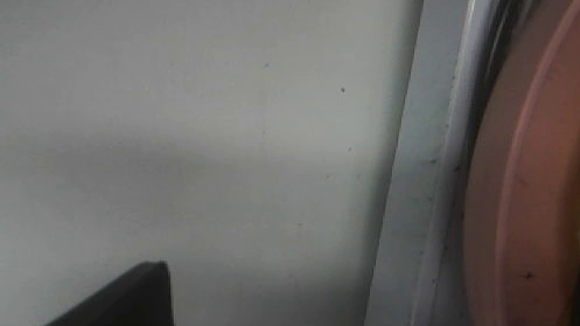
Operator: Estimate the camera's range to the pink plate near <525, 245>. No need to be exact.
Robot: ~188 mm
Operator: What's the lateral misalignment of the pink plate near <525, 245> relative to the jaws? No need to be exact.
Robot: 50 mm to the right
